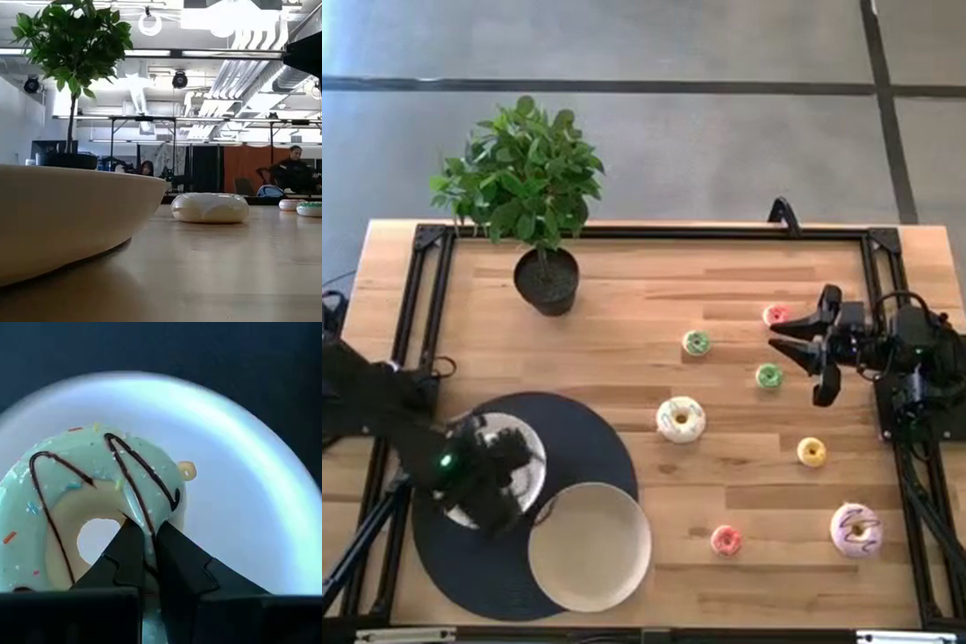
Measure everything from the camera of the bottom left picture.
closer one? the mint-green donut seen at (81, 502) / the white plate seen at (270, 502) mint-green donut
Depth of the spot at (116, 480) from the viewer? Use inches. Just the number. 3.8
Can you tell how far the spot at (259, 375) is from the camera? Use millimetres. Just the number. 159
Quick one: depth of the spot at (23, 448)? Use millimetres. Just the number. 163
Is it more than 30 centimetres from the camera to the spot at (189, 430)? No.
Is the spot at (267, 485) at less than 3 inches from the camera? No.
